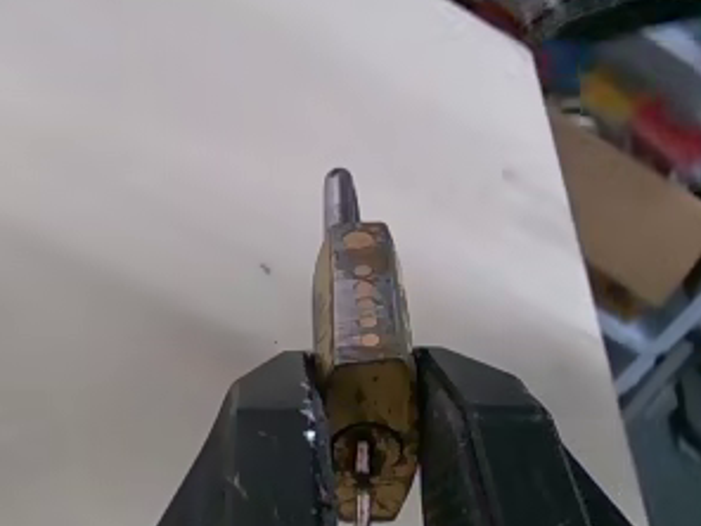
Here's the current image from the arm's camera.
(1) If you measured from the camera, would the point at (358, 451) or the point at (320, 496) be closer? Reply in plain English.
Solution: Of the point at (358, 451) and the point at (320, 496), the camera is closer to the point at (320, 496).
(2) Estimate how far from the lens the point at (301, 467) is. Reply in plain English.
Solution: The z-distance from the camera to the point at (301, 467) is 7.2 centimetres.
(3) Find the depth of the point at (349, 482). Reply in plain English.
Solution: From where the picture was taken, the point at (349, 482) is about 9.6 centimetres away.
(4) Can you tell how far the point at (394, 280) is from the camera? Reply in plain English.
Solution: Measured from the camera, the point at (394, 280) is 10.7 centimetres away.
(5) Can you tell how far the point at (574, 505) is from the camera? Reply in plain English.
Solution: The point at (574, 505) appears at a camera distance of 7.0 centimetres.
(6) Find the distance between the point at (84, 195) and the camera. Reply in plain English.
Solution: The distance between the lens and the point at (84, 195) is 26.6 centimetres.
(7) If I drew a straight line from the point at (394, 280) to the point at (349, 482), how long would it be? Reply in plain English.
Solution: A string stretched from the point at (394, 280) to the point at (349, 482) would measure 2.4 centimetres.
